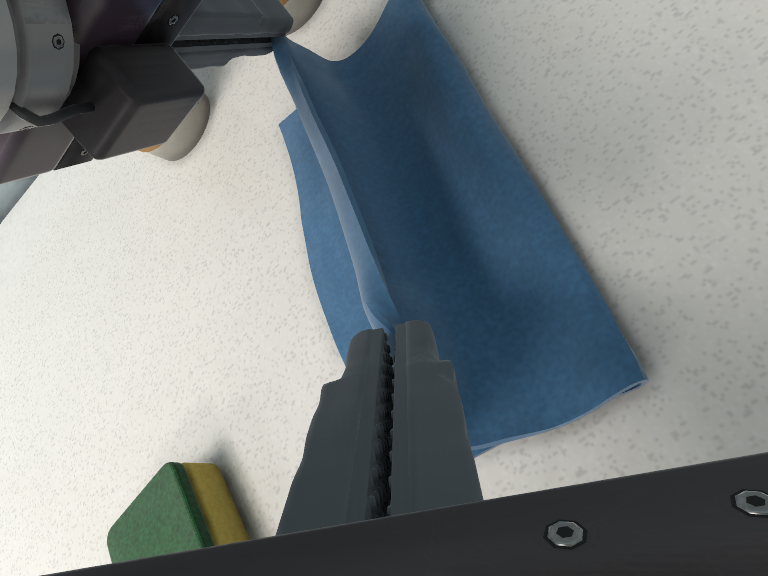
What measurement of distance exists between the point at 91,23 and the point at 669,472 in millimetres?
178

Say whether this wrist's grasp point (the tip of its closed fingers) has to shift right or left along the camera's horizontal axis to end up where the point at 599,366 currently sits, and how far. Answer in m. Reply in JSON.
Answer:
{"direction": "right", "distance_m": 0.074}

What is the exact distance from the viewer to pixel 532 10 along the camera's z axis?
11.08 inches

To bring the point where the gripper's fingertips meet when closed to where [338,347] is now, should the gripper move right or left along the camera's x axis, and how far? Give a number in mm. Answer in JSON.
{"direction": "left", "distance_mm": 28}

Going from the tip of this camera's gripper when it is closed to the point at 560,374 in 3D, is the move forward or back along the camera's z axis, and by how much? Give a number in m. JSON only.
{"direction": "forward", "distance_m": 0.030}

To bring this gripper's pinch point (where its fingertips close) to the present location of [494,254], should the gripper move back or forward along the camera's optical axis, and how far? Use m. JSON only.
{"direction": "forward", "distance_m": 0.063}

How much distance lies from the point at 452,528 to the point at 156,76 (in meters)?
0.171

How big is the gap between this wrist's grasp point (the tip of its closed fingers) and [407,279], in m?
0.071

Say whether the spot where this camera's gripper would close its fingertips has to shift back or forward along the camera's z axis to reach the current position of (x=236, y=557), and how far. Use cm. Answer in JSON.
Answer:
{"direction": "back", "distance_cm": 11.3}

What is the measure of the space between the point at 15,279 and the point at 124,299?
8.05 inches

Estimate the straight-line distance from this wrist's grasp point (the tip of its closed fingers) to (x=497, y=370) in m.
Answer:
0.058

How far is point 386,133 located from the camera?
305 millimetres

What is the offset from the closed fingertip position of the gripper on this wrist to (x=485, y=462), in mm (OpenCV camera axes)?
(38, 49, 47)

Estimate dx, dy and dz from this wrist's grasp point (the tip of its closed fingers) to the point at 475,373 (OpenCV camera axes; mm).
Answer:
(32, 11, 40)

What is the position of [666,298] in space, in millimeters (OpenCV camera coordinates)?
(106, 4, 209)

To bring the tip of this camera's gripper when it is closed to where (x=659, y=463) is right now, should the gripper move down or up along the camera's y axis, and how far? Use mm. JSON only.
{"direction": "down", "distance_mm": 38}

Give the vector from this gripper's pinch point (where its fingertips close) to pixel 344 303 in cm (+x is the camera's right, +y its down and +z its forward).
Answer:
(-2.5, -1.5, 11.0)

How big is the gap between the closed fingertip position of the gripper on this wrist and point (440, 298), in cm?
6.8

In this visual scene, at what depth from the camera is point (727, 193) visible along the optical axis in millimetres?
208

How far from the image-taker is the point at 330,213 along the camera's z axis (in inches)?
12.55
